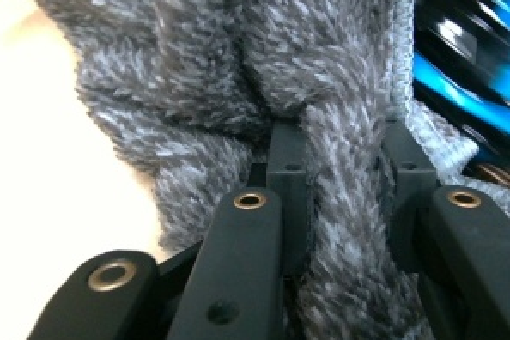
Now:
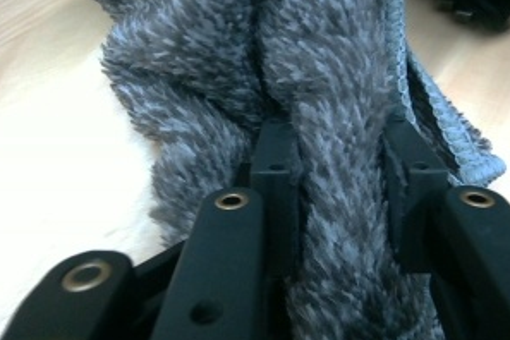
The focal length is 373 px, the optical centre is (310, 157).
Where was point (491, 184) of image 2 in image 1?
hidden
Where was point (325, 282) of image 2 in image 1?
moved
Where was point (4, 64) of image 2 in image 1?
out of view
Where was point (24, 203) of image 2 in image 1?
out of view
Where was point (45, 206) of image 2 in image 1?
out of view
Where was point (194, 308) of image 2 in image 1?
on the gripper
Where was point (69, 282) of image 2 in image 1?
on the gripper
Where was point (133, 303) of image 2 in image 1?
on the gripper
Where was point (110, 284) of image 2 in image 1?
on the gripper
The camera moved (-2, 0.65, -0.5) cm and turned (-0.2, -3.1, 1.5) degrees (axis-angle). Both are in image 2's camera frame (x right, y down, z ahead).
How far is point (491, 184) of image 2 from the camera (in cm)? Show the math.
Match in image 1: hidden, so can't triangulate
Depth by eye ≈ 11.2 cm
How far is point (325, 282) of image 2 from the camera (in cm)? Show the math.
Match in image 1: it moved, so can't triangulate
Depth by eye ≈ 8.0 cm
